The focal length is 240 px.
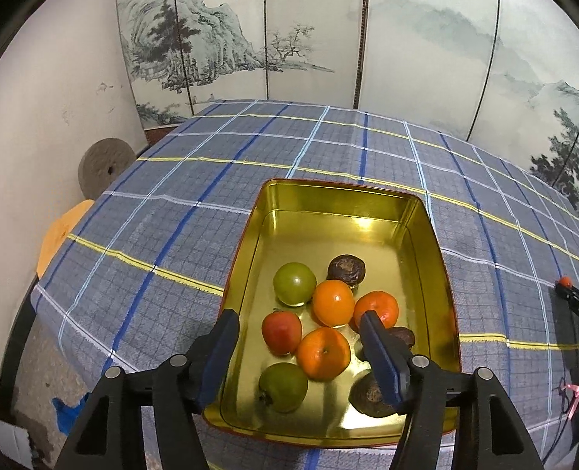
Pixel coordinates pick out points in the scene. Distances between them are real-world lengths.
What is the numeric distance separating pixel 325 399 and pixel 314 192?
20.4 cm

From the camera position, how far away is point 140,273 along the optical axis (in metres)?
0.231

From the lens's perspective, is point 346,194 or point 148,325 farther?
point 346,194

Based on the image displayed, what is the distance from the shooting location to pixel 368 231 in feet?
0.862

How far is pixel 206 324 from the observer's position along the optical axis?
19.5 centimetres

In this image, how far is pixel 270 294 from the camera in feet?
0.702

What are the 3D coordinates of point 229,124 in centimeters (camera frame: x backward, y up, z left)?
(-49.0, 25.5, 13.7)

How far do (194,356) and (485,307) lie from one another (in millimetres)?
279

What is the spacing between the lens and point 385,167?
0.360 meters

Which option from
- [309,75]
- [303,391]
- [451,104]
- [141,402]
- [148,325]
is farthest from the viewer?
[309,75]

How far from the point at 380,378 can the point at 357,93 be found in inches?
37.66

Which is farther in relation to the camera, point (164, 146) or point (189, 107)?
point (189, 107)

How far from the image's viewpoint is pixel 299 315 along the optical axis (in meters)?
0.200

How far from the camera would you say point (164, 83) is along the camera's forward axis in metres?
1.089

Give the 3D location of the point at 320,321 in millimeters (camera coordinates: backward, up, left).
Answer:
(-195, -75, -26)

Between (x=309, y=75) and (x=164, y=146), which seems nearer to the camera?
(x=164, y=146)

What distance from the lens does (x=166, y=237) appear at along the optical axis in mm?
266

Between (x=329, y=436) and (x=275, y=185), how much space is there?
24.3 cm

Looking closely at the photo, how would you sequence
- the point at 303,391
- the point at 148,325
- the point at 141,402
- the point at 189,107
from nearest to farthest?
the point at 141,402, the point at 303,391, the point at 148,325, the point at 189,107

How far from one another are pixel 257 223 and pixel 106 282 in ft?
0.666

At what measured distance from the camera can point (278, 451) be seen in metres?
0.122

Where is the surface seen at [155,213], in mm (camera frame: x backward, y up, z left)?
(-295, 32, 188)

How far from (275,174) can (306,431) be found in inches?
12.48
